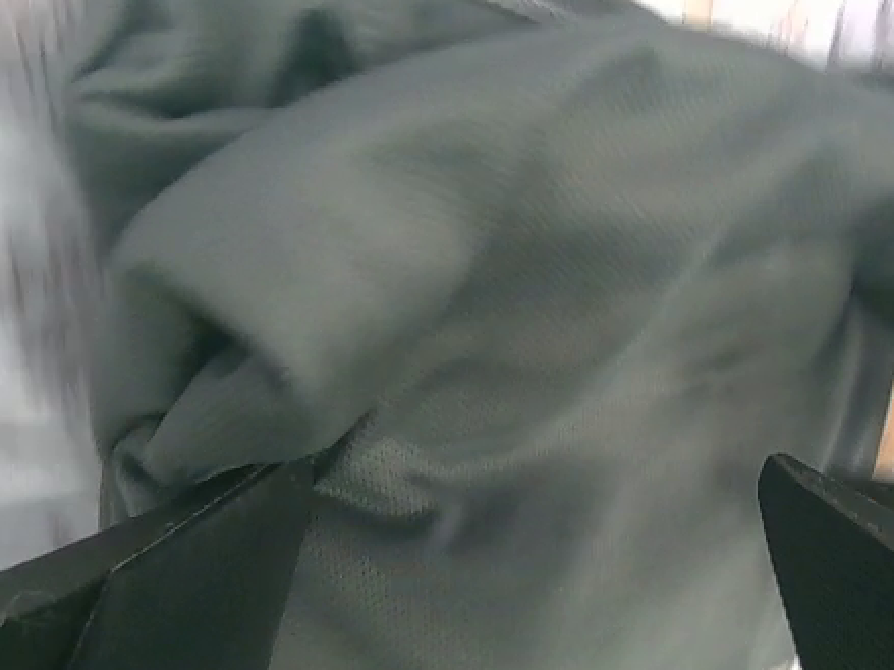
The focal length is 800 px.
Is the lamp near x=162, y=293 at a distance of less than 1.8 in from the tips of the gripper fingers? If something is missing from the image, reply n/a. n/a
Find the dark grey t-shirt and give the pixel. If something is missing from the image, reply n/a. x=508, y=326
